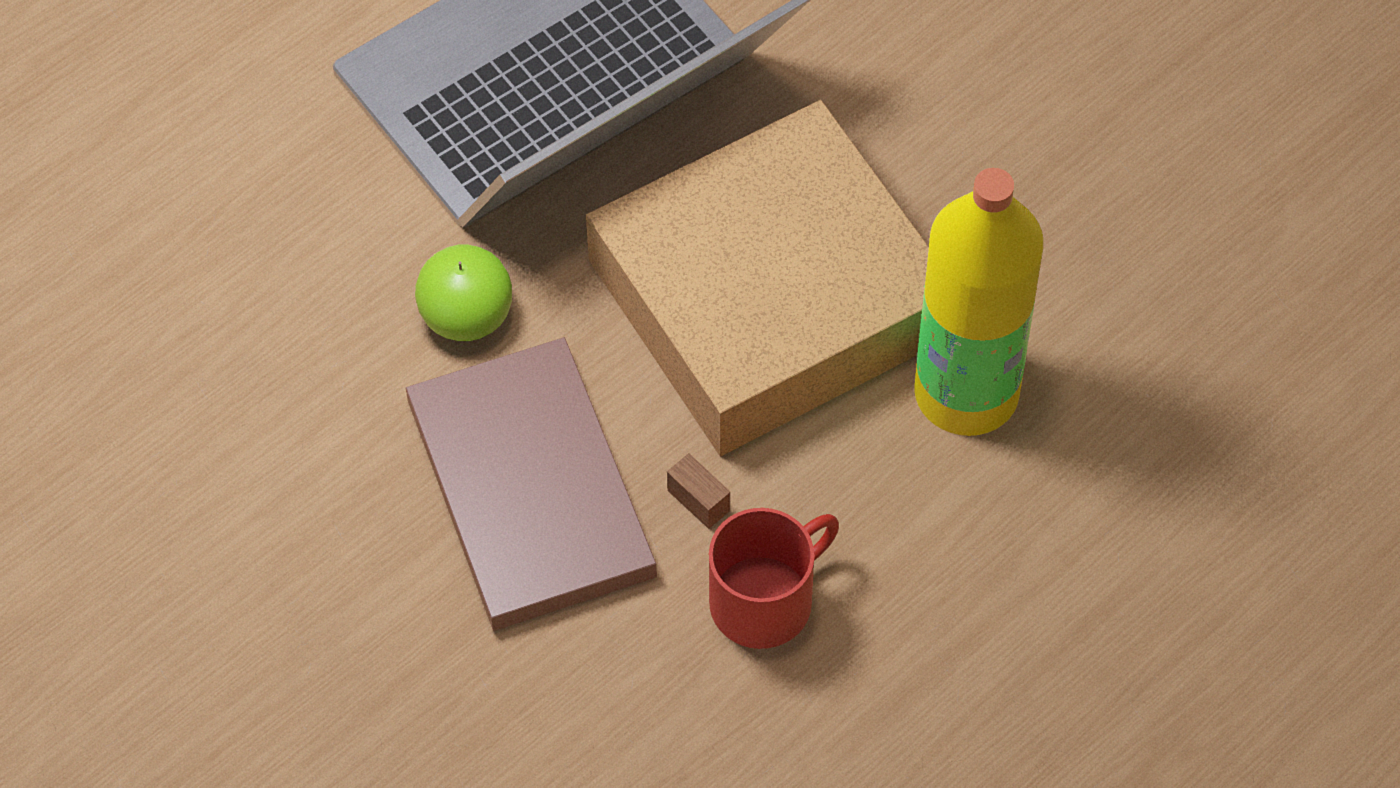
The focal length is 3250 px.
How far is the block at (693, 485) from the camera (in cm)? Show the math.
Real span ≈ 5.7 cm
Endpoints: (673, 467), (724, 514)
Span in pixels = √((724 − 673)² + (514 − 467)²) = 69 px
Distance from the camera = focal length × real span / span in pixels = 3250 × 5.7 / 69 = 268.5 cm
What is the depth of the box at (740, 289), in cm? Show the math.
Real span ≈ 24.1 cm
Endpoints: (643, 340), (900, 208)
Span in pixels = √((900 − 643)² + (340 − 208)²) = 289 px
Distance from the camera = focal length × real span / span in pixels = 3250 × 24.1 / 289 = 271.0 cm
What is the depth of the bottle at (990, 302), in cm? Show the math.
Real span ≈ 8.6 cm
Endpoints: (924, 293), (1033, 309)
Span in pixels = √((1033 − 924)² + (309 − 293)²) = 110 px
Distance from the camera = focal length × real span / span in pixels = 3250 × 8.6 / 110 = 254.1 cm
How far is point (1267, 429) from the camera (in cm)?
269.3
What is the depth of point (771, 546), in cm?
261.2
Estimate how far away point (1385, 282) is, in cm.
276.3
